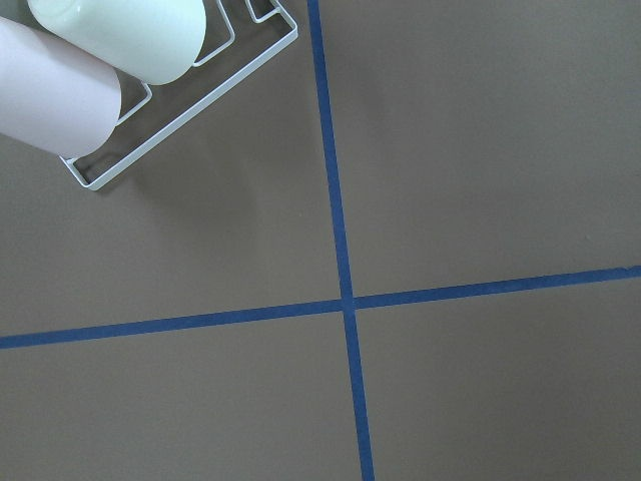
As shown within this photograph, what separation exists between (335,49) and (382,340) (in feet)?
0.818

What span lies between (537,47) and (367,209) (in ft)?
0.674

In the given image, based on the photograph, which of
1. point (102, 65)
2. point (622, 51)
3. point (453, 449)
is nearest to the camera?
point (102, 65)

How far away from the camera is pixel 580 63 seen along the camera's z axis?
0.400 metres

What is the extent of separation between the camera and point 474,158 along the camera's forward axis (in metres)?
0.392

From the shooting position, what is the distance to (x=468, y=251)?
38.4 centimetres

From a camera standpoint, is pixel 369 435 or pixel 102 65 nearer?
pixel 102 65

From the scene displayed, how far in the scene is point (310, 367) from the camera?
1.236 feet

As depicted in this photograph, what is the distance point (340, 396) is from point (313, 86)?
259mm

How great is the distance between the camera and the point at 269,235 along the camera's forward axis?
38.7 centimetres

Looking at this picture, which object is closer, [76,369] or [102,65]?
[102,65]

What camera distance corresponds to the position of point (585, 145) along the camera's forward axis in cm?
39.3

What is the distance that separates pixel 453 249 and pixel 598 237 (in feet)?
0.397

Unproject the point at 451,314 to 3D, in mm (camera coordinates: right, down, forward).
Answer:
(106, 58, 380)

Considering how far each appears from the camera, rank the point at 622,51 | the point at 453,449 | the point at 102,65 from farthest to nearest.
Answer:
1. the point at 622,51
2. the point at 453,449
3. the point at 102,65

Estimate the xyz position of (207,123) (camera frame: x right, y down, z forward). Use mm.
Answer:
(-96, -101, 395)

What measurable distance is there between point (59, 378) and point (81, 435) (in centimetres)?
4.9

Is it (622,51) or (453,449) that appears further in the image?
(622,51)

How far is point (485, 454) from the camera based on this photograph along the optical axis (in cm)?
36.9

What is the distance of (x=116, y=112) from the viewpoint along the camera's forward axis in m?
0.300

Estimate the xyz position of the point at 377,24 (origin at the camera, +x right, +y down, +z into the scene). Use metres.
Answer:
(0.049, -0.190, 0.404)

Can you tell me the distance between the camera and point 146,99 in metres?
0.391

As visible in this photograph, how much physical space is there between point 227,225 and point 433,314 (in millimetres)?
184
